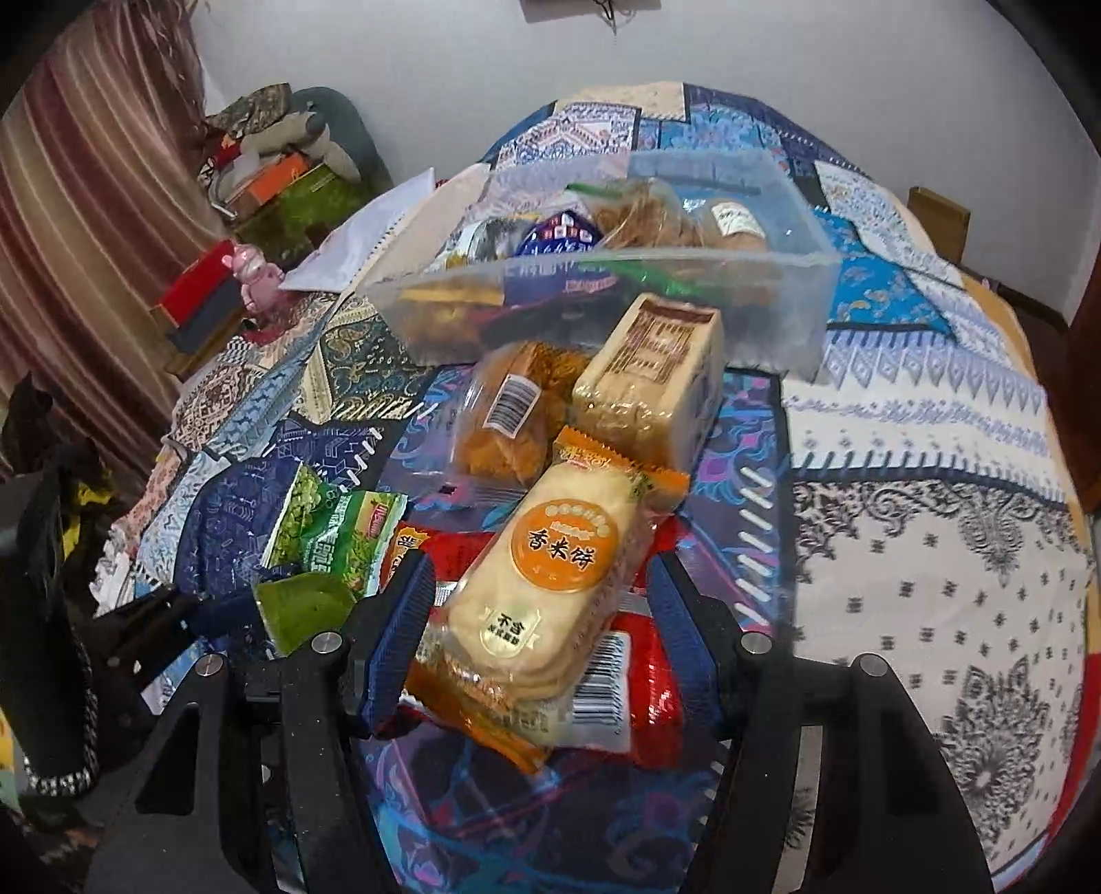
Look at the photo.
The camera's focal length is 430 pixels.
What is the position of the red packet in cm, measured from the camera along the axes x forward, y left, z up? (11.1, -3.5, -6.7)
